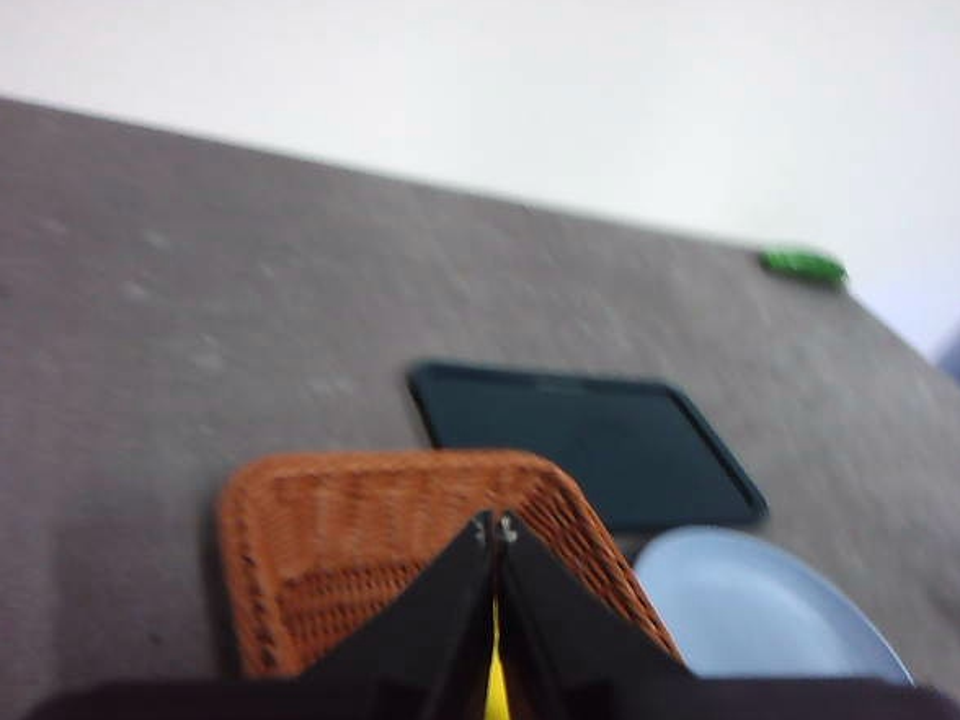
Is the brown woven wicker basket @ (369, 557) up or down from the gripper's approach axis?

down

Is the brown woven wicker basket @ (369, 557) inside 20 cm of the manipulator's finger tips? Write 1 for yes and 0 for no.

0

